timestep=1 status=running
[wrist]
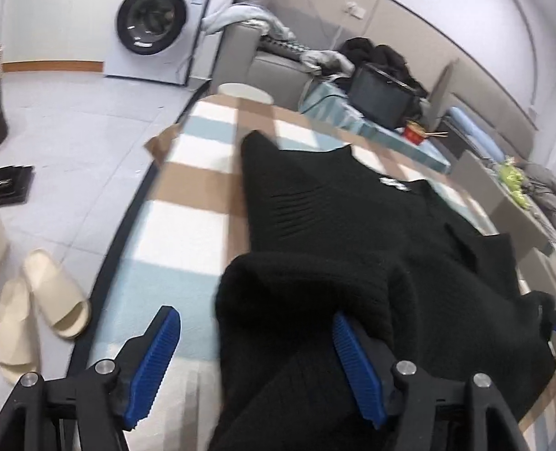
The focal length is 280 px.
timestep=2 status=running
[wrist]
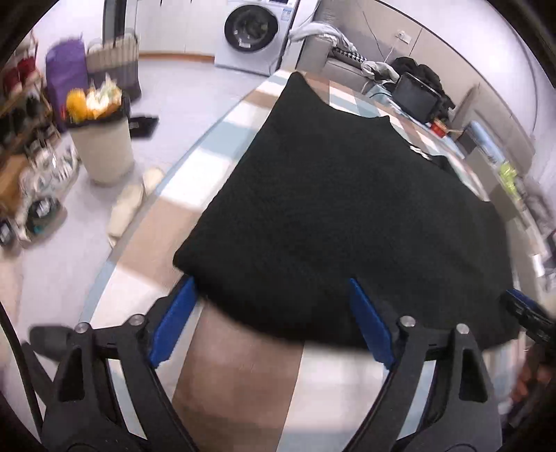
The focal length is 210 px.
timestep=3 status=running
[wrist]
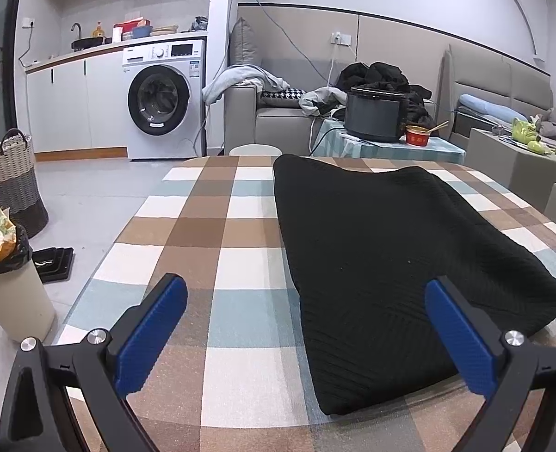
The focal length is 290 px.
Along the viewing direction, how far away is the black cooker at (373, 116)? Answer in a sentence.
The depth is 118 centimeters.
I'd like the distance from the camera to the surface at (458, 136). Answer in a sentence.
The surface at (458, 136) sits about 269 centimeters away.
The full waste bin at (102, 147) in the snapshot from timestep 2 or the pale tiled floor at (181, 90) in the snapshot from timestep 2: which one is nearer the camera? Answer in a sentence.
The full waste bin sits closer.
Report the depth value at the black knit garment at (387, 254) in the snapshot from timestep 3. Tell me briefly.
27 centimeters or so.
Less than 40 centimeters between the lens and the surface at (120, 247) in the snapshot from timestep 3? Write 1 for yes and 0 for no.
1
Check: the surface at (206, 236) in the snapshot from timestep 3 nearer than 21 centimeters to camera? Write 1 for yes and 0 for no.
0
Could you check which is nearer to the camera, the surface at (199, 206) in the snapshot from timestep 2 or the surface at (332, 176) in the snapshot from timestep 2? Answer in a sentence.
That's the surface at (199, 206) in the snapshot from timestep 2.
